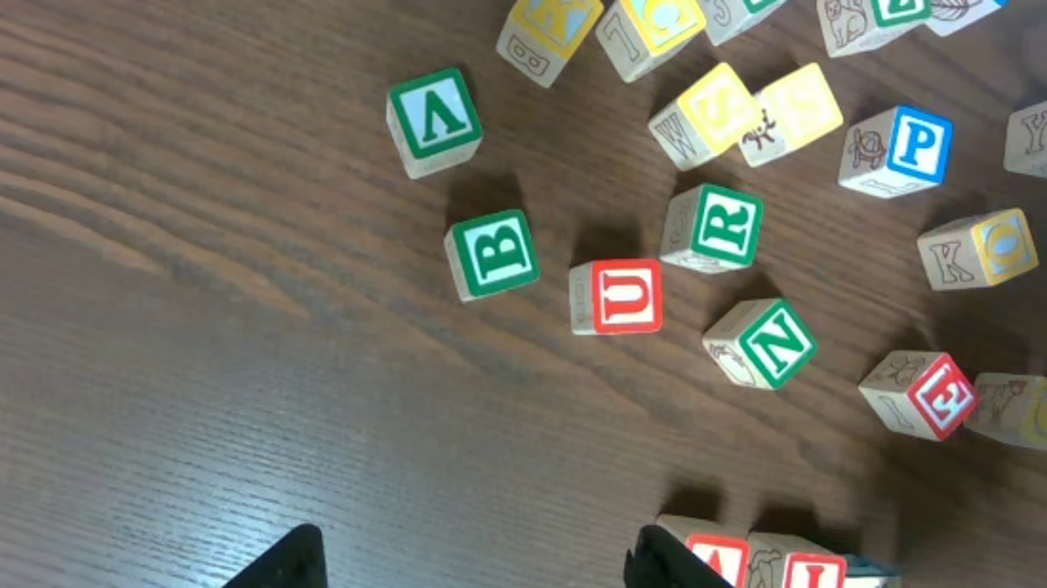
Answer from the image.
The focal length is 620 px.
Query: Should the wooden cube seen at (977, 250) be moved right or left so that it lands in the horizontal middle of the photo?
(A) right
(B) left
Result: (B) left
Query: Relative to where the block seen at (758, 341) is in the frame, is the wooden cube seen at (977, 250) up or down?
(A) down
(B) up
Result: (B) up
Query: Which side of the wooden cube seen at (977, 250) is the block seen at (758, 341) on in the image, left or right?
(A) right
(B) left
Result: (B) left
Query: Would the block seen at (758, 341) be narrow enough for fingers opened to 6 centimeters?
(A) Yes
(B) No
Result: (A) Yes
